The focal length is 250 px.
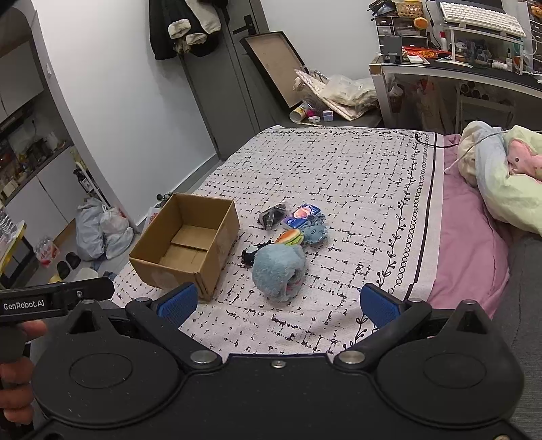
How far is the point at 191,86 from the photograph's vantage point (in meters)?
1.577

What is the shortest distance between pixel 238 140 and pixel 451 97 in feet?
4.660

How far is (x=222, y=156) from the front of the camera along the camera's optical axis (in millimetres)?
1947

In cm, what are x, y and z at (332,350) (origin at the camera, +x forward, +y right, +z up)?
(30.8, 7.4, -17.2)

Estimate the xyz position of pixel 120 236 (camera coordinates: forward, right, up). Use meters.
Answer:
(1.359, -0.987, -0.077)

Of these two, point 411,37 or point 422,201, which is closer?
point 422,201

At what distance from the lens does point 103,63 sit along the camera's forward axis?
0.976m

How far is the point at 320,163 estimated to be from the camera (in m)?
0.682

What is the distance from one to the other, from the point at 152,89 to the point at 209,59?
0.418m

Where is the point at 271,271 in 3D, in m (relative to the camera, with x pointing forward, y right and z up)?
(0.355, -0.009, -0.067)

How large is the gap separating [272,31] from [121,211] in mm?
1397

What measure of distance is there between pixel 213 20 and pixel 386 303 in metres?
1.574

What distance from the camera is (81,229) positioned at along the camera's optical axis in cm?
129.4

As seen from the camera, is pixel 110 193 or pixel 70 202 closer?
pixel 110 193

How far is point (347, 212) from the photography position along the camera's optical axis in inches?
18.89

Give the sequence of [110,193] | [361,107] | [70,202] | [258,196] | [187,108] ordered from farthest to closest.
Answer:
1. [70,202]
2. [187,108]
3. [110,193]
4. [361,107]
5. [258,196]

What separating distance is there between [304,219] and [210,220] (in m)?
0.212

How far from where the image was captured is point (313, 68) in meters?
1.139

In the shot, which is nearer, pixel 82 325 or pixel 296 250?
pixel 82 325

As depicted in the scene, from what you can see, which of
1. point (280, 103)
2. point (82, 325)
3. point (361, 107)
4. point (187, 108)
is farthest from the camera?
point (187, 108)

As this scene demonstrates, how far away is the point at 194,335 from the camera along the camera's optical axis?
14.75 inches

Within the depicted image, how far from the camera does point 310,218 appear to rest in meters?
0.472

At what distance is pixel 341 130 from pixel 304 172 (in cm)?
26.5
